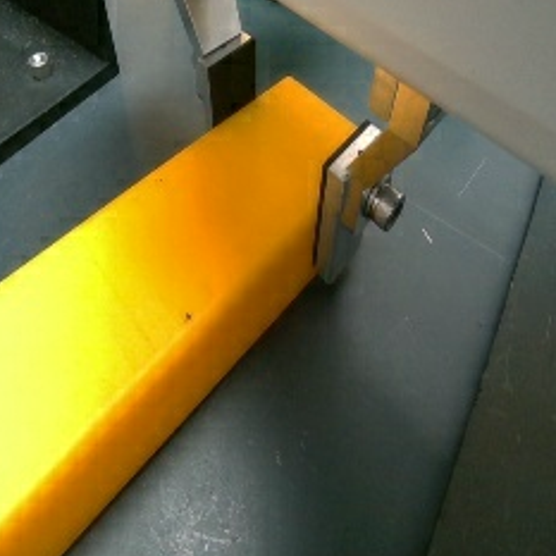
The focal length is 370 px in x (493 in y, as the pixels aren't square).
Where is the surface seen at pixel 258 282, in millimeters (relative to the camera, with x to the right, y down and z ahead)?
(-6, 1, 107)

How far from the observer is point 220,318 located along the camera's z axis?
100 mm

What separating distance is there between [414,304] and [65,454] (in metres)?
0.120

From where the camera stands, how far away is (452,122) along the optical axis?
0.199m

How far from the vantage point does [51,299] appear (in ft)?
0.314

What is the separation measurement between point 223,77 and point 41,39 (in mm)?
145

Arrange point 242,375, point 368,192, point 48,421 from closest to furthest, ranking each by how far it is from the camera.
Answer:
point 48,421, point 368,192, point 242,375

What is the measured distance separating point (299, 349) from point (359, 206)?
4.6cm

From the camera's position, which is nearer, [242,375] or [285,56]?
[242,375]

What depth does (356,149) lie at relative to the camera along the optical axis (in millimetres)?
107

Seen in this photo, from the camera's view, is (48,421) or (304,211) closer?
(48,421)

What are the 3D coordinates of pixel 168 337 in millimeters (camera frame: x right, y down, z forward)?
(-28, 11, 93)

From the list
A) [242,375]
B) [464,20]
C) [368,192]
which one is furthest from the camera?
[242,375]

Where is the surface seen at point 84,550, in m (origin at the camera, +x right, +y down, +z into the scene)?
(-0.053, 0.056, 0.100)

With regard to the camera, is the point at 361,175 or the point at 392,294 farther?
the point at 392,294

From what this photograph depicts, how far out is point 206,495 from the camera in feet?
0.356

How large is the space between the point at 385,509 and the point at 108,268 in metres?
0.095

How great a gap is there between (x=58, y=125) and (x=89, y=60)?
3.6cm

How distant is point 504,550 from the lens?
0.288 feet

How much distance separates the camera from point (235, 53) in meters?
0.129

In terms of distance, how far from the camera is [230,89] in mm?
136

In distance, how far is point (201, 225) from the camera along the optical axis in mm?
110

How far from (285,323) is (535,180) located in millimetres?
137
